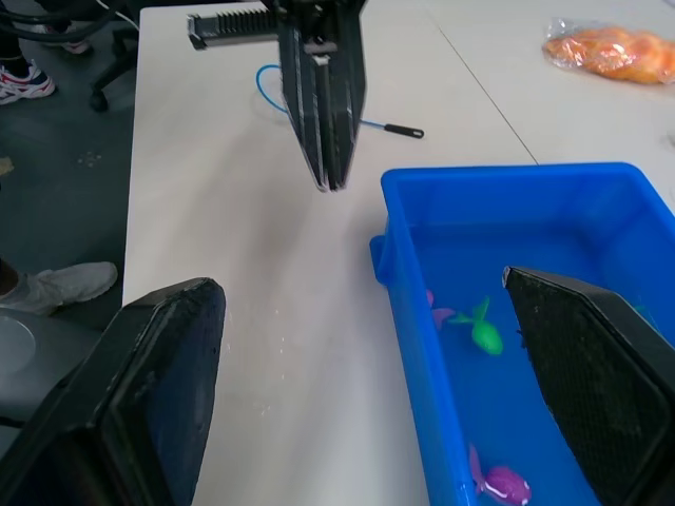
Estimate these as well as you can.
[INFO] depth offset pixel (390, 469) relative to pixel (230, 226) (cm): -10.6
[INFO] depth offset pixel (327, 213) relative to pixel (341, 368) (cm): 7.8
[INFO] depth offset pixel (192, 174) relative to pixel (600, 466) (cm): 31.6
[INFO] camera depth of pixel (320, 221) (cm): 35.4
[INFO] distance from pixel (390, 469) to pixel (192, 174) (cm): 29.6
